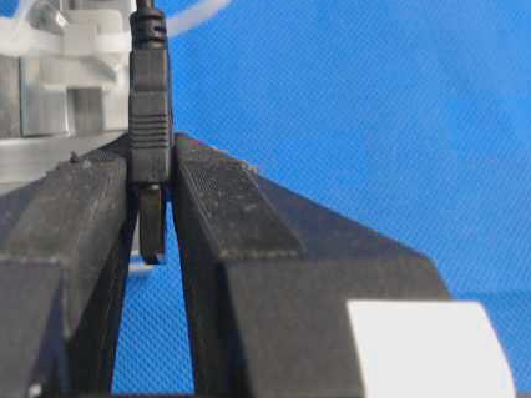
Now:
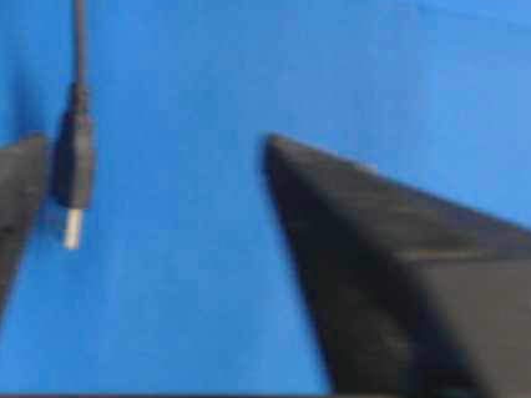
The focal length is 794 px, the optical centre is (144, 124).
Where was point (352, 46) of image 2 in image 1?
[528, 323]
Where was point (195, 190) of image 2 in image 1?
out of view
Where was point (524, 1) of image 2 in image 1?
out of view
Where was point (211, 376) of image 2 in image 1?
out of view
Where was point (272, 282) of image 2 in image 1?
out of view
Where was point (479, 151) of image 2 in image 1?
out of view
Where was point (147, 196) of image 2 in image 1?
out of view
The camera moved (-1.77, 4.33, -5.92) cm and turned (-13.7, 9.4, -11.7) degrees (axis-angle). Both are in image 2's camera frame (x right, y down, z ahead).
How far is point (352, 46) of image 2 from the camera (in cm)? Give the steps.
In image 1: (528, 323)
Lens distortion: small
With the camera's turn undone = (528, 323) rotated by (13.7, -9.4, 11.7) degrees = (343, 178)
Parallax in y = 178 − 46 = 132 px
Pixels from centre = 178 − 124 = 54 px
Depth = (focal length × move down − pixels from centre × move ahead) ÷ parallax = (794 × 4.33 − 54 × (-5.92)) ÷ 132 = (3438.02 − (-319.68)) ÷ 132 = 3757.7 ÷ 132 = 28.5 cm
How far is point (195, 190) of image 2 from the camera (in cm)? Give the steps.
In image 1: out of view, so can't triangulate
Depth ≈ 25.5 cm
